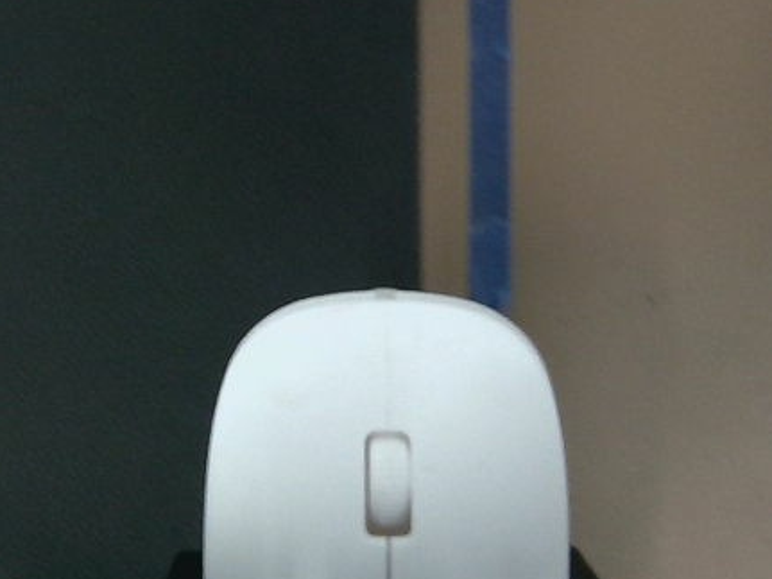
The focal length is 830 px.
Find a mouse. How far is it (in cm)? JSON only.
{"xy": [386, 508], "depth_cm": 12.7}
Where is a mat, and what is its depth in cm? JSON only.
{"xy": [61, 181], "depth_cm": 19.1}
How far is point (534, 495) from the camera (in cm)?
13.0
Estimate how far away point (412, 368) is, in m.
0.130
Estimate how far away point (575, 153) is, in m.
0.193
